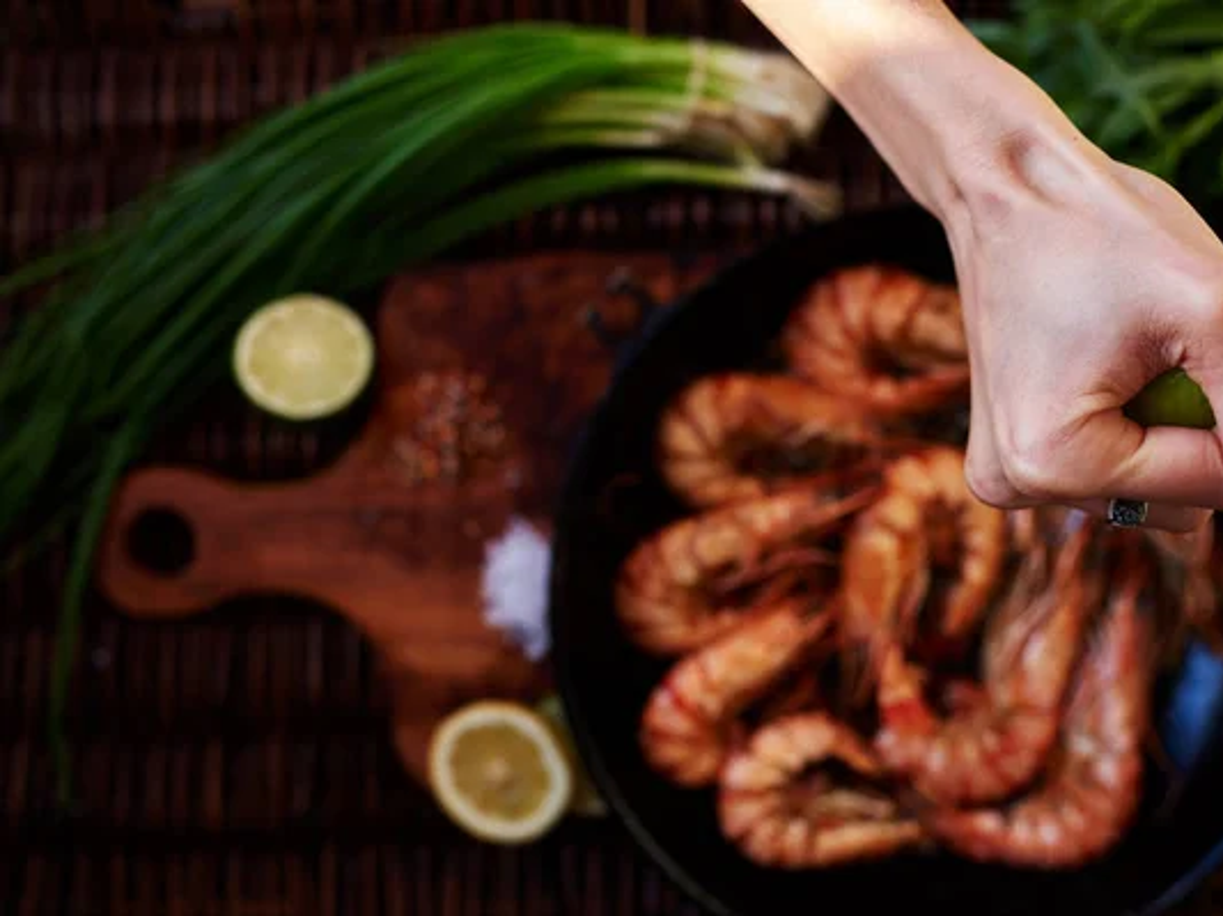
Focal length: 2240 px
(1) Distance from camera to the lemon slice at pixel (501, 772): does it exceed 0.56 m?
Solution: Yes.
